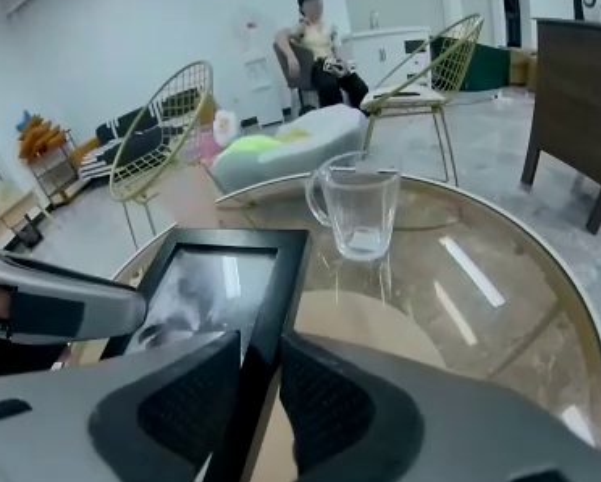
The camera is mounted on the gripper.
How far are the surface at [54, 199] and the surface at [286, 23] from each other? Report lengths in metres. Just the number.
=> 3.389
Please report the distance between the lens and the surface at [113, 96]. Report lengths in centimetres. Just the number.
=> 207.5
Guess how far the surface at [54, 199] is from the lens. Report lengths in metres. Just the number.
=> 1.990
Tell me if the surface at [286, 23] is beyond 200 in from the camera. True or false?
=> False.
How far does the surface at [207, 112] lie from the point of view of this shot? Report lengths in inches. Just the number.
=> 86.4
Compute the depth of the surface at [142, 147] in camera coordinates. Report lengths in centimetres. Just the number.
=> 200.4
